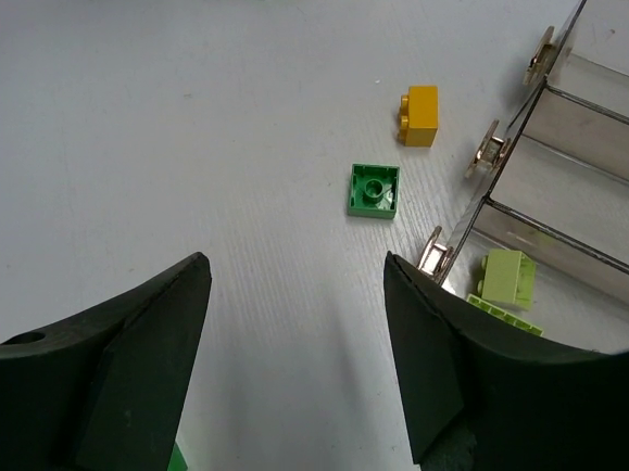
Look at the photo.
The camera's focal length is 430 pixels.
### Would the yellow lego @ (418, 113) have to move rightward in the picture to reach its centre?
no

### Compared with panning right, does panning the camera left carry less or more chance of the yellow-green lego @ (511, 270) blocking the middle of the view?
less

### Copying the photo's arrangement of the green lego @ (373, 182) and the yellow-green lego @ (511, 270) onto a shelf, which side would the green lego @ (373, 182) occupy, left or right?
left

